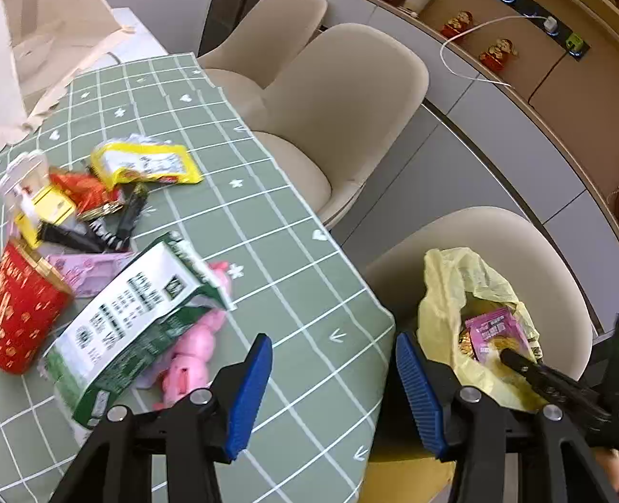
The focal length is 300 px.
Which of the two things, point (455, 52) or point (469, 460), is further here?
point (455, 52)

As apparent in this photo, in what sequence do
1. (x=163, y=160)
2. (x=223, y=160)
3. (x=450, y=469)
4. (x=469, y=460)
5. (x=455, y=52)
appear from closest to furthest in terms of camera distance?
(x=469, y=460)
(x=163, y=160)
(x=223, y=160)
(x=450, y=469)
(x=455, y=52)

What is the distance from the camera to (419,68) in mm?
609

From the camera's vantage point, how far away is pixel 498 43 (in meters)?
0.649

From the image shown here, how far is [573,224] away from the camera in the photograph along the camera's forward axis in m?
0.540

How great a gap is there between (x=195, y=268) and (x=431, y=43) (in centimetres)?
87.4

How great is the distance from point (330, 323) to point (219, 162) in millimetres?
214

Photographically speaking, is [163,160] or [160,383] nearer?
[160,383]

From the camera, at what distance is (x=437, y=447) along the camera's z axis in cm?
5.6

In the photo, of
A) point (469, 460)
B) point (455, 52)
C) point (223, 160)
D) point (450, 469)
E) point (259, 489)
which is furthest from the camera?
point (455, 52)

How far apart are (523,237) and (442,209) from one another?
0.579 meters

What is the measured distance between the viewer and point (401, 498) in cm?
34.8

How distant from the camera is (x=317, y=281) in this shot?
27.8 centimetres

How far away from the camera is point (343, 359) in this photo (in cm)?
24.3

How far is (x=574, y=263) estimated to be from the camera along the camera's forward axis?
56.6 cm

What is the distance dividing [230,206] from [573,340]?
19.34 inches

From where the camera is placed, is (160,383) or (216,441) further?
(160,383)

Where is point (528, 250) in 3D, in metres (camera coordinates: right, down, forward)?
(0.282, -0.006, 0.304)

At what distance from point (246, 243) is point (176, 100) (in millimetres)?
262

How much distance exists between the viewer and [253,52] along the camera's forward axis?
3.191ft

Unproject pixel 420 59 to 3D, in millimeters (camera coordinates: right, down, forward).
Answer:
(280, -521, 621)

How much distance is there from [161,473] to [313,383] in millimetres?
145

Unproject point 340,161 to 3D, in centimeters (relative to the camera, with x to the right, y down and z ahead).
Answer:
(8.8, -26.5, 82.7)
